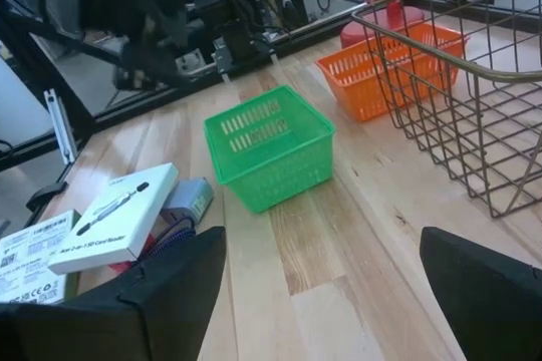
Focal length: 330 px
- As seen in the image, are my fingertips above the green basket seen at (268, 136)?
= no
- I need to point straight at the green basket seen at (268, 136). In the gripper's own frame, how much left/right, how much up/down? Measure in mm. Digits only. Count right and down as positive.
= [-43, 35]
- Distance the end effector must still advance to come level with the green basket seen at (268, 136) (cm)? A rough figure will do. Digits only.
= 31
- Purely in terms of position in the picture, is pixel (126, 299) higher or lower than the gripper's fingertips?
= lower
